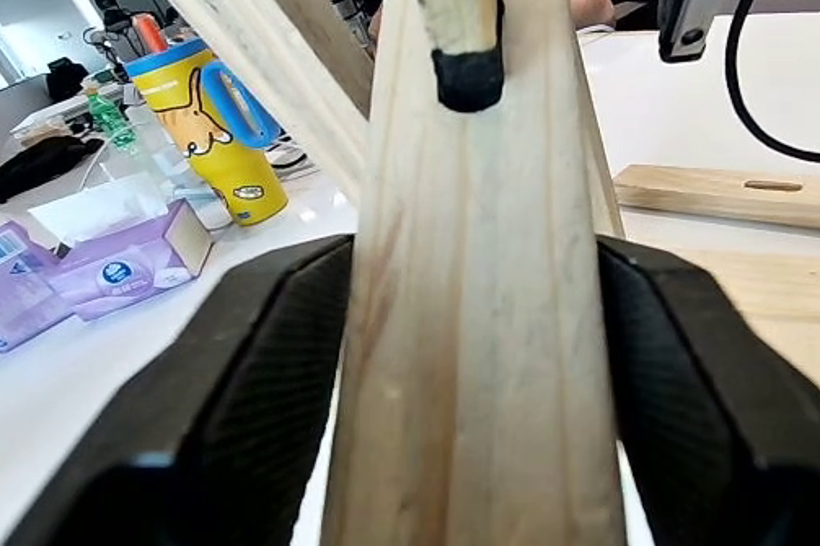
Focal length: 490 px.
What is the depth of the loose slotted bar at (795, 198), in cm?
33.0
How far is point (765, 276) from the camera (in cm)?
26.0
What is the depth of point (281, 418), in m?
0.064
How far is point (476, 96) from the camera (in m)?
0.089
